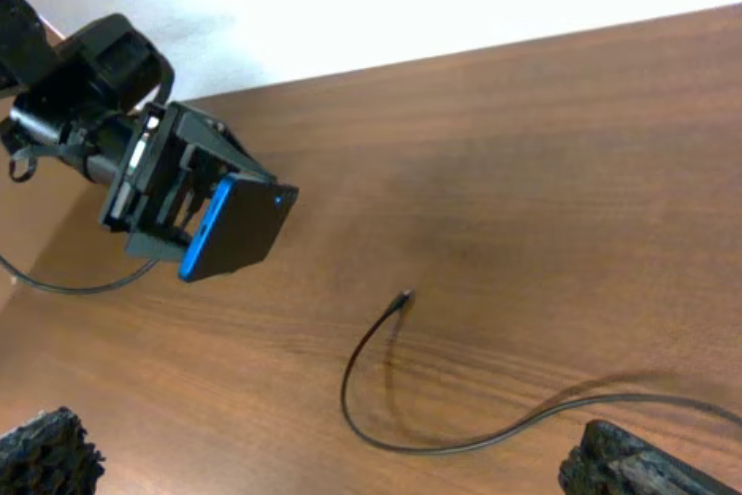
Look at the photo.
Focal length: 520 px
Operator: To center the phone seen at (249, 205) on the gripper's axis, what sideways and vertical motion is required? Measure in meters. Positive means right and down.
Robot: [-0.061, 0.047]
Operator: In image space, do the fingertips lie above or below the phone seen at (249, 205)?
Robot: below
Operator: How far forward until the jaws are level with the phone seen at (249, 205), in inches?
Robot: 10.4
